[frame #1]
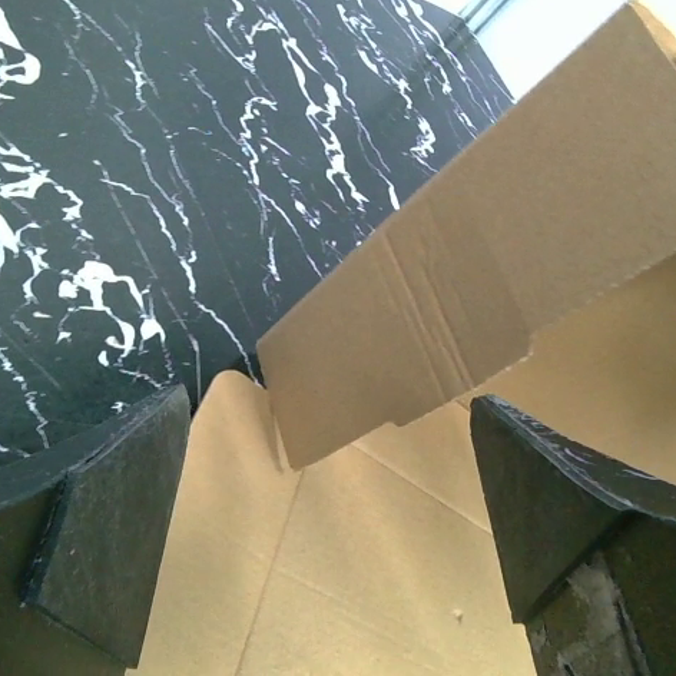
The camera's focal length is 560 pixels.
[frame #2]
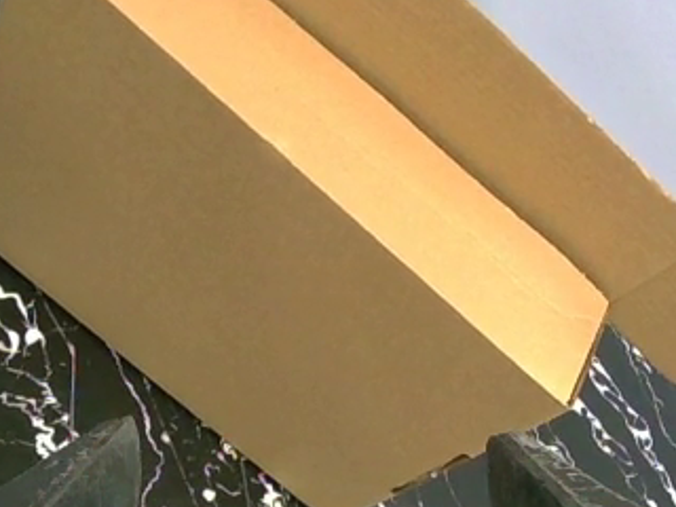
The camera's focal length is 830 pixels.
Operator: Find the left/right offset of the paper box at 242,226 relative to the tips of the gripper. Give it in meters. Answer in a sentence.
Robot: For the fingers to line up with the paper box at 242,226, the hand should shift 0.033 metres left.
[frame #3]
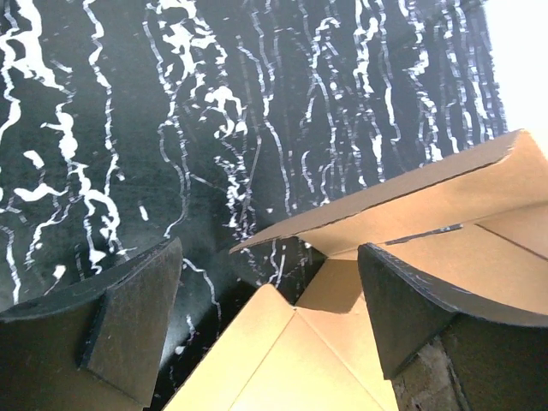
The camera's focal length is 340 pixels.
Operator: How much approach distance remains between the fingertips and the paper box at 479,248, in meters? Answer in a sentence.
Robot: Ignoring sideways offset, the paper box at 479,248 is ahead of the fingertips along the gripper's axis by 0.041 metres.
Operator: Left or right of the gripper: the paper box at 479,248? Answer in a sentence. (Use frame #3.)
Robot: With respect to the fingers, the paper box at 479,248 is located on the right.
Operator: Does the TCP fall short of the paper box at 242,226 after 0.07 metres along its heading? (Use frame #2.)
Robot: Yes.
